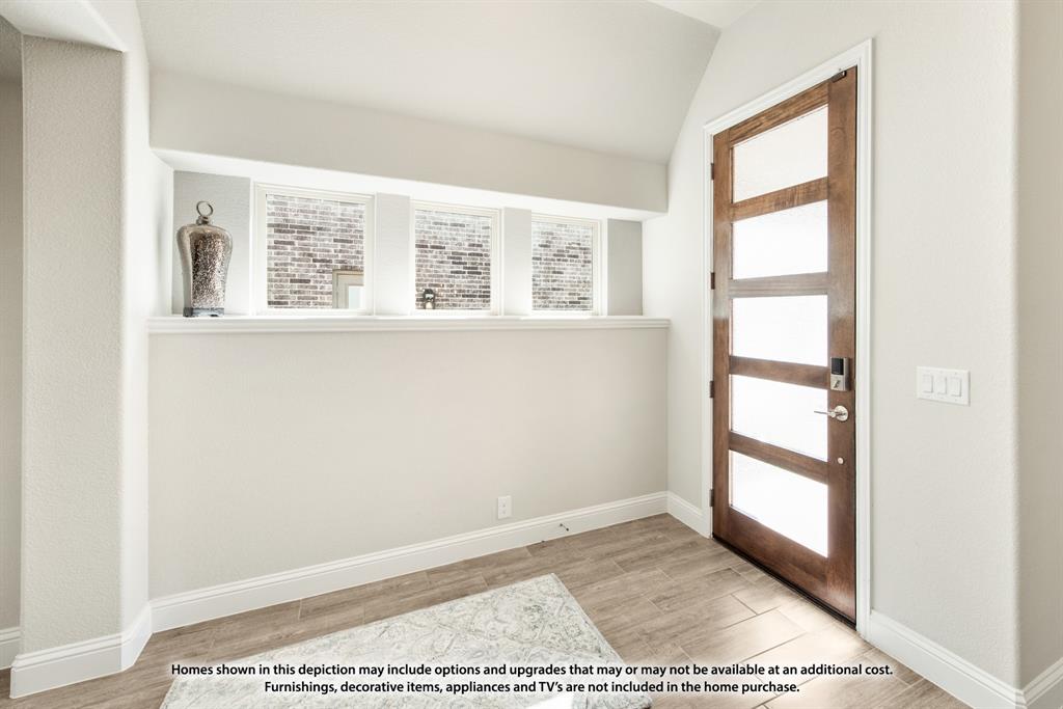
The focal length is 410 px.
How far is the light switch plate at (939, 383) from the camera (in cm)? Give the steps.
Edges: (916, 384), (969, 388)
True span ~ 20.3 cm
Span in pixels = sqrt((969 - 916)**2 + (388 - 384)**2) = 53 px
Distance = focal length * true span / span in pixels = 410 * 20.3 / 53 = 157.0 cm
